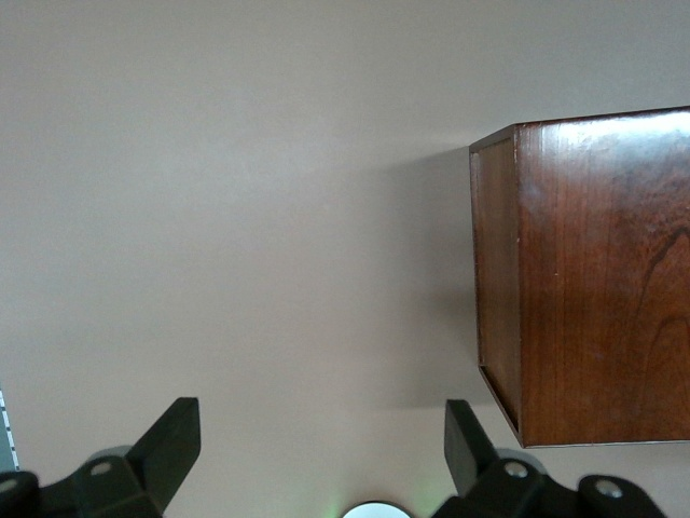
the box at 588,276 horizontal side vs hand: right
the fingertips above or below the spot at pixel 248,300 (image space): below
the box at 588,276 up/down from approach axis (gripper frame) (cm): up by 2.7
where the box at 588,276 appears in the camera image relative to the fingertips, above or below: above
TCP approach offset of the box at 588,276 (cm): 25.7
